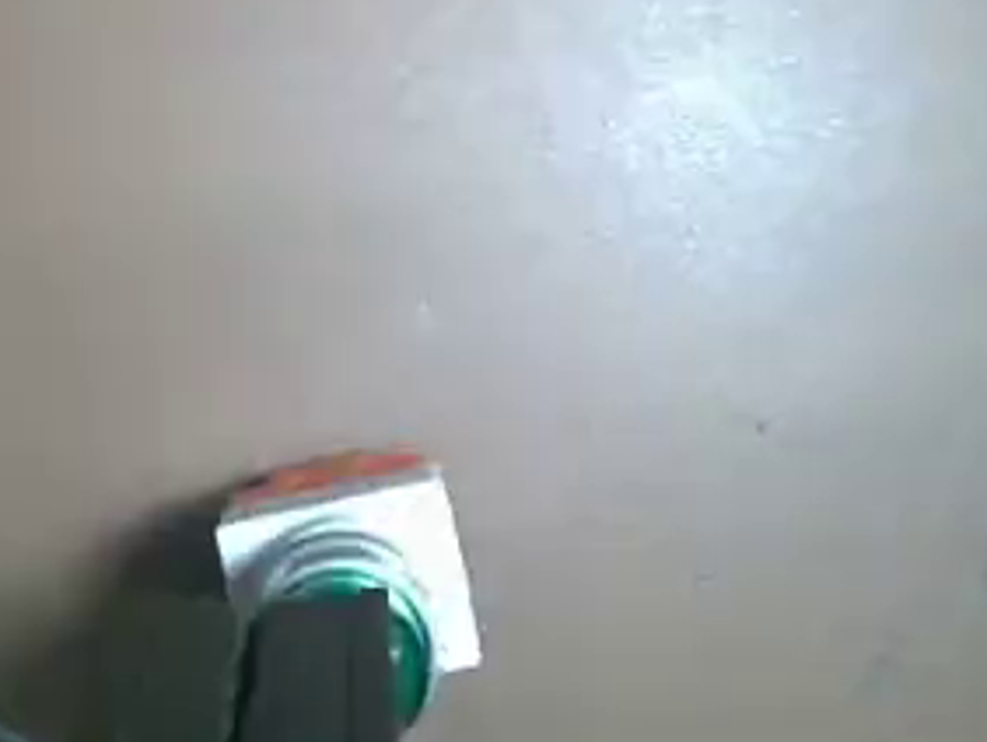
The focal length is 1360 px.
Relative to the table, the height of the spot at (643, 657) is 0 millimetres.
